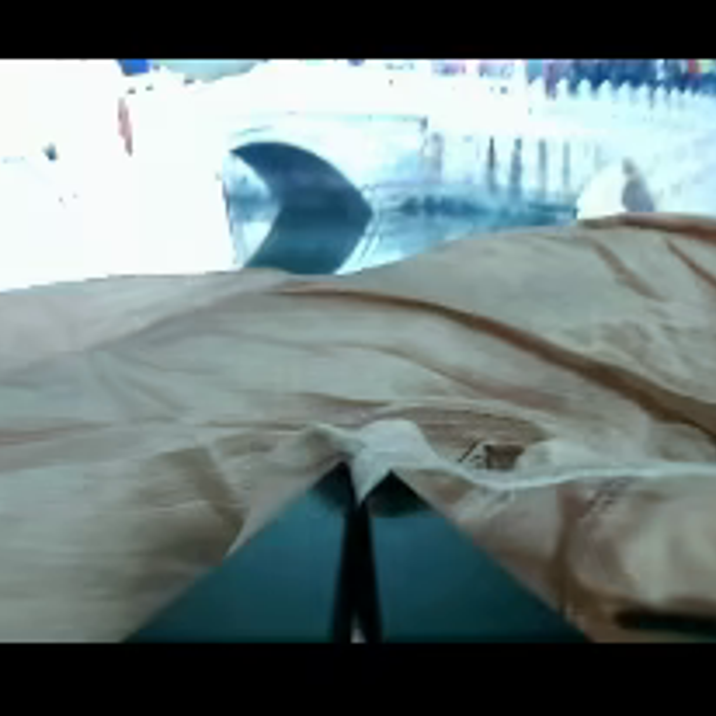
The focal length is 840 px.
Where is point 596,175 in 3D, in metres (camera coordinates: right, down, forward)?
(0.089, -0.068, 0.314)

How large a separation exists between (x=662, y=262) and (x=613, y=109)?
0.060 m

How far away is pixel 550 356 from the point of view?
30.5 centimetres

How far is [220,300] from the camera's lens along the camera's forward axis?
0.920 feet

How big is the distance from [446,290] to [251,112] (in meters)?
0.090

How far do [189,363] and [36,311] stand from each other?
5.3 centimetres

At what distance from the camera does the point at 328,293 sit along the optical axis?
28.5cm

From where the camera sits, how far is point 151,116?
0.274 meters

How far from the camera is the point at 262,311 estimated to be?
0.918 feet

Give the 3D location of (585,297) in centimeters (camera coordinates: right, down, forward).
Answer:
(8.4, -2.2, 31.1)

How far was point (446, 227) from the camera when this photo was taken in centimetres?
30.2

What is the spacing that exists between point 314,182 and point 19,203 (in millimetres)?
98

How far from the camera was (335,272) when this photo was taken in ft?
0.964

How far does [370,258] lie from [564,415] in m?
0.093

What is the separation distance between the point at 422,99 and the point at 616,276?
9.9 centimetres

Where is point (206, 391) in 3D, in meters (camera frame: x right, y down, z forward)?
(-0.049, 0.011, 0.269)

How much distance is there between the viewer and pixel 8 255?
26.8cm

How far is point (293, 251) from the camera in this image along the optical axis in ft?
0.952
